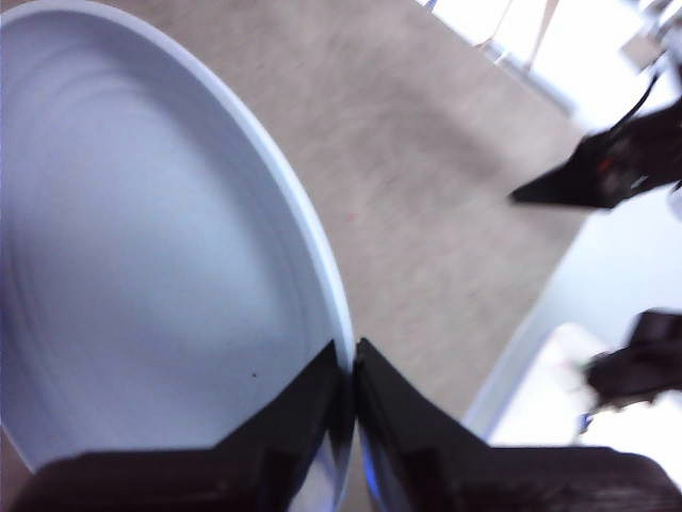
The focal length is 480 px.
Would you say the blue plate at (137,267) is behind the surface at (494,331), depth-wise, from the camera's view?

no

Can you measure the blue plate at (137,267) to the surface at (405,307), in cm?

approx 44.5 centimeters

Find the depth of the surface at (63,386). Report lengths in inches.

Around 8.0 inches.

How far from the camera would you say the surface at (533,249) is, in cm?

It's roughly 69.3 centimeters from the lens.

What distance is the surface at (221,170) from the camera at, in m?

Somewhere near 0.147 meters.

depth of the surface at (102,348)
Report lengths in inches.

7.6 inches.

